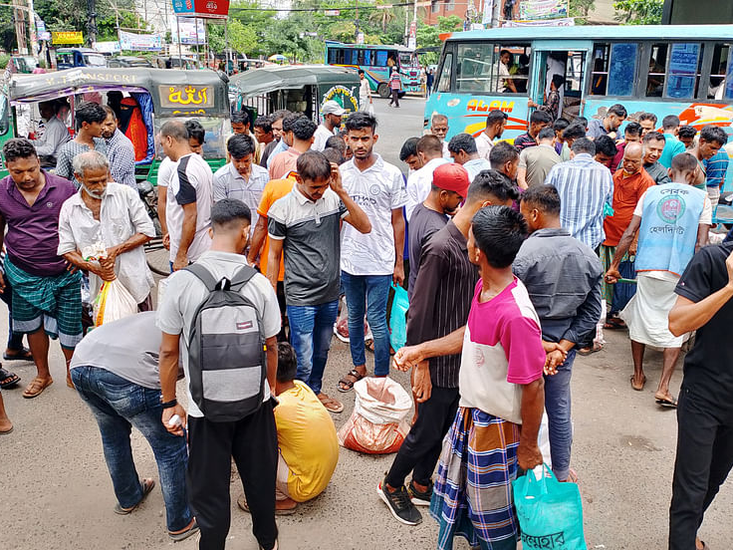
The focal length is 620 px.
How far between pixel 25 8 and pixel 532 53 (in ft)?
110

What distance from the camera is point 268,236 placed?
4.39 meters

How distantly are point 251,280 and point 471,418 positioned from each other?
3.68ft

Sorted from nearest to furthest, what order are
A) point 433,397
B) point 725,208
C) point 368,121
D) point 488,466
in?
point 488,466 < point 433,397 < point 368,121 < point 725,208

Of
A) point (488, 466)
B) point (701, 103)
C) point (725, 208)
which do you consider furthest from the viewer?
point (701, 103)

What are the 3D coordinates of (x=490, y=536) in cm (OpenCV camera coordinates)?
(54, 114, 271)

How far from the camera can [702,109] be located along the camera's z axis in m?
10.4

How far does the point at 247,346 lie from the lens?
8.33ft

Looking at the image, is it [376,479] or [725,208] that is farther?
[725,208]

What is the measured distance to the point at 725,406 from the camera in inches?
106

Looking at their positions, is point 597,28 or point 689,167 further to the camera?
point 597,28

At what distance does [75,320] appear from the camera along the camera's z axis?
4675 mm

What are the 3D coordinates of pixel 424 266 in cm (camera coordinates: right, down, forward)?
(28, -4, 298)

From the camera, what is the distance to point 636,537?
3.30 metres

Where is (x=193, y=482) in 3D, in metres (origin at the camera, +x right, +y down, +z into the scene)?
(-0.76, 0.92, 2.75)

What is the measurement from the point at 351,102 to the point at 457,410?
42.1 feet

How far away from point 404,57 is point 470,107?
76.9 feet

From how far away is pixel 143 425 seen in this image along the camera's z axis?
299 centimetres

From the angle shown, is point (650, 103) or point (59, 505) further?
point (650, 103)

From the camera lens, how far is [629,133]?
22.7 feet

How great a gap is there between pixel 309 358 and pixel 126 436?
1396mm

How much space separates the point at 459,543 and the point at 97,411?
6.46ft

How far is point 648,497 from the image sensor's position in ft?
11.9
